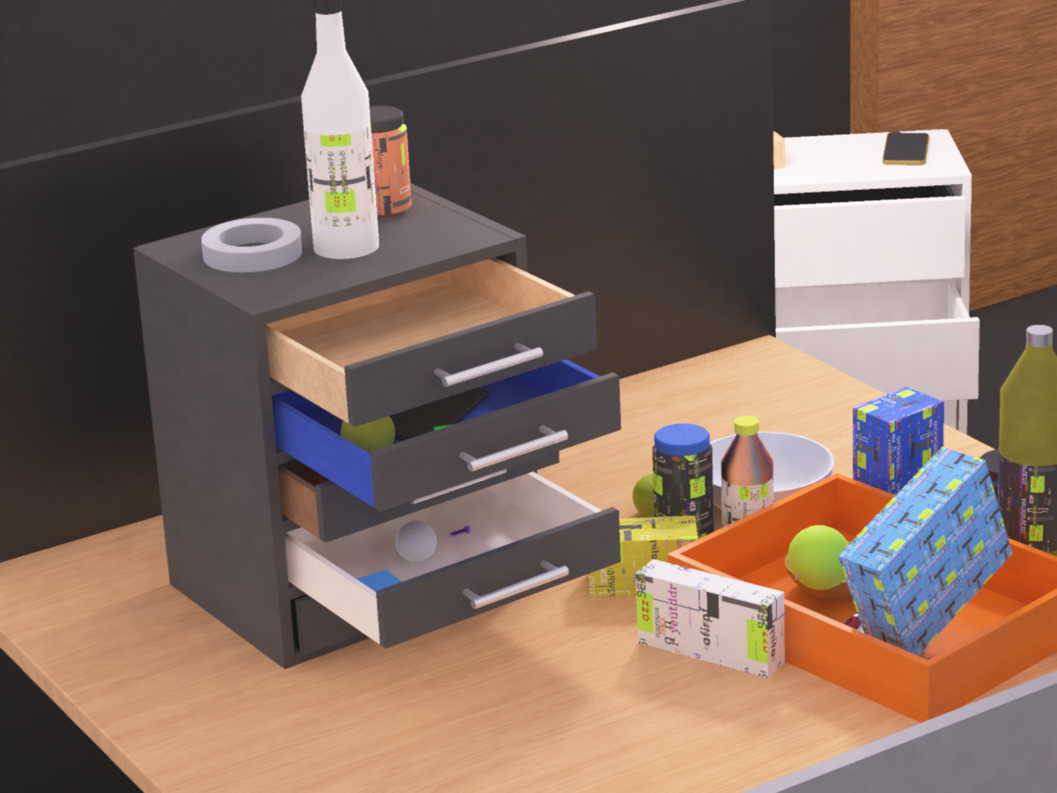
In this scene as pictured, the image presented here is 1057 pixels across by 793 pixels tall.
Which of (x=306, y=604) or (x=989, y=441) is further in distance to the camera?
(x=989, y=441)

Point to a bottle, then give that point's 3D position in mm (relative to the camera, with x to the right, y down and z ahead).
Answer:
(338, 145), at (-215, -284, 3235)

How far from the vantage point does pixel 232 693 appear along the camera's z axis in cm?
327.4

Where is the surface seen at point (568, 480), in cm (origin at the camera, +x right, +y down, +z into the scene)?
(5.3, 11.1, 375.4)

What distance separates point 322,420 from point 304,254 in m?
0.196

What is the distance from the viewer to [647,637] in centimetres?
332.8

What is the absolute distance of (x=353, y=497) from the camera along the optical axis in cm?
319.9

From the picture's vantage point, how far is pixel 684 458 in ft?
11.432

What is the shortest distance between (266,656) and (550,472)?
58.1 cm

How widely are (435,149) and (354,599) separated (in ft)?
2.641

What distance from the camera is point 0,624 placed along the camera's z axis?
3457 mm

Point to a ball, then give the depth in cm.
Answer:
(416,541), 330.1 cm

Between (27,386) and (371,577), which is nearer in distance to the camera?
(371,577)

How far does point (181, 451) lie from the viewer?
339.6 centimetres

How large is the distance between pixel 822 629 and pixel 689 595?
16.0 centimetres

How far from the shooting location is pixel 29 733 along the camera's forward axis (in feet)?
12.186

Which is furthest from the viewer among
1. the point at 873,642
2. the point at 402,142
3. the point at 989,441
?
the point at 989,441

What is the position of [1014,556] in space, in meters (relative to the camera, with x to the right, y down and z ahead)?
(0.574, 0.189, 3.367)

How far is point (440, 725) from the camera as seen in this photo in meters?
3.187
